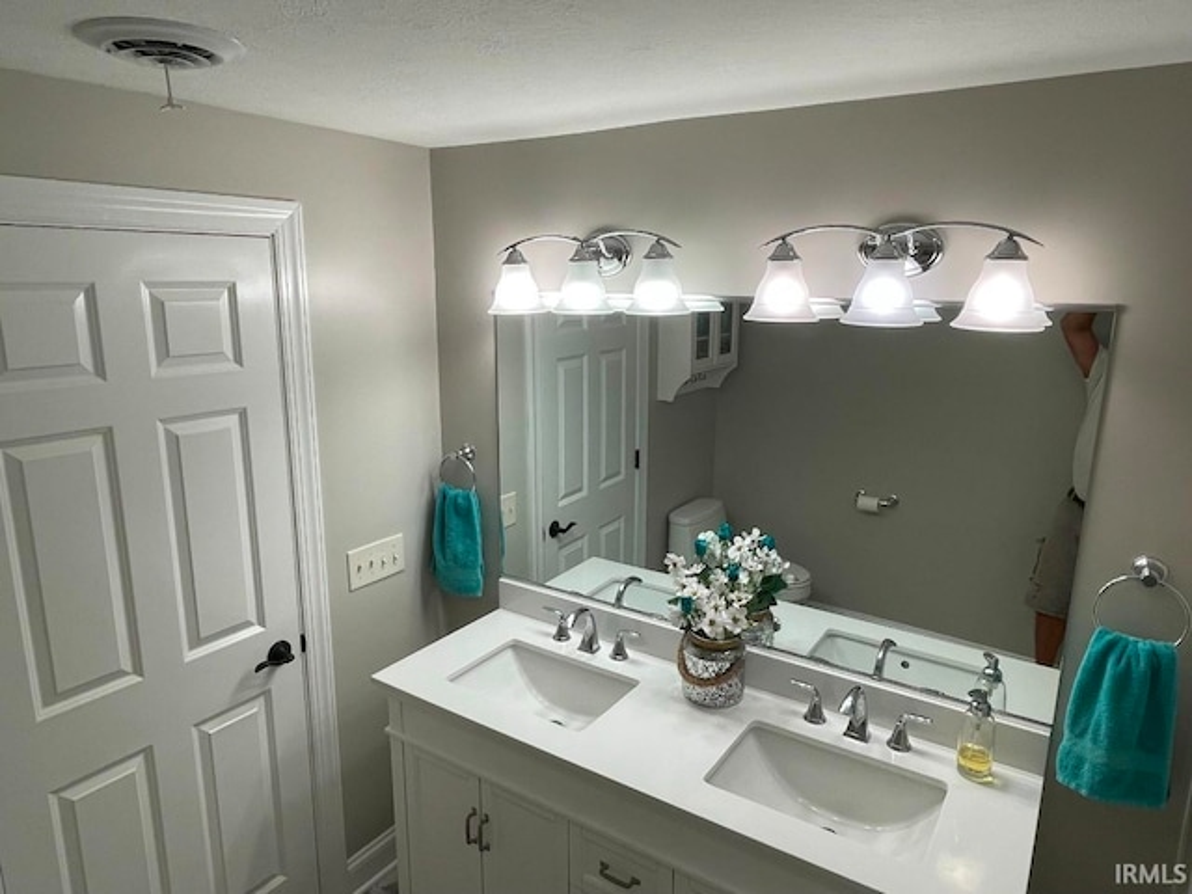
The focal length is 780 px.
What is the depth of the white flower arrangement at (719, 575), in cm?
181.5
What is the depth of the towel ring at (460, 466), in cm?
237.3
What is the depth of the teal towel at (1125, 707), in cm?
139.5
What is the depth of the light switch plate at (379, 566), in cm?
225.0
